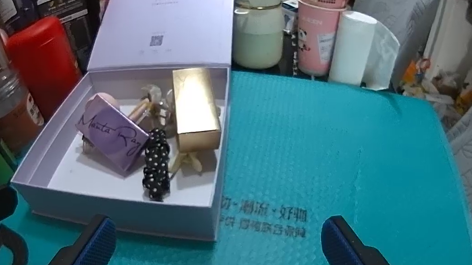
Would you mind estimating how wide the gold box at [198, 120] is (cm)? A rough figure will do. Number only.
4
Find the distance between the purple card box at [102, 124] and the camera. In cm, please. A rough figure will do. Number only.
31
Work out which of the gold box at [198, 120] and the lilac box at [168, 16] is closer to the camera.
gold box
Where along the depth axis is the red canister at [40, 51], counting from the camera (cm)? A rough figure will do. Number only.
33
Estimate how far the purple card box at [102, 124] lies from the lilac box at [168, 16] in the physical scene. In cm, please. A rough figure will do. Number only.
21
